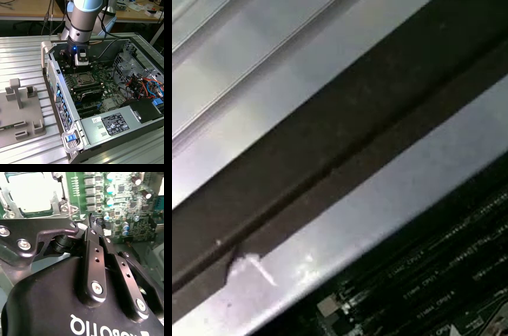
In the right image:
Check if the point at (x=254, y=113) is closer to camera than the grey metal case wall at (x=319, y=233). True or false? False
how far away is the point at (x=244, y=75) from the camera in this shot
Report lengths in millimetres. Maybe 243 mm.
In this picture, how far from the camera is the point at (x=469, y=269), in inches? Close to 7.6 in.
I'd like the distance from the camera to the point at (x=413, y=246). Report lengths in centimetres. Around 19.7 cm.
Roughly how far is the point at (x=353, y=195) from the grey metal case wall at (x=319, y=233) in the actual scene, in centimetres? About 0.6 cm, straight-line.
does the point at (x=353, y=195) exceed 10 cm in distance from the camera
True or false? False
